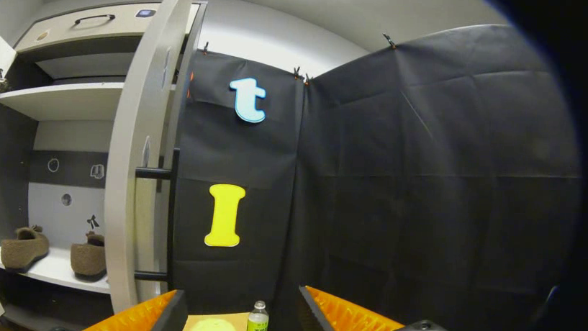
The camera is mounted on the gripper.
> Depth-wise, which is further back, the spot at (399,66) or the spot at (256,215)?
the spot at (256,215)
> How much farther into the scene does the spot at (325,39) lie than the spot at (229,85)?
roughly 62.9 cm
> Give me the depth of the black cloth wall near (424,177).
roughly 63.9 cm
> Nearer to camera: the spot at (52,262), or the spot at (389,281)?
the spot at (52,262)
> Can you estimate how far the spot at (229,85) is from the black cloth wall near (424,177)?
roughly 99.0 cm
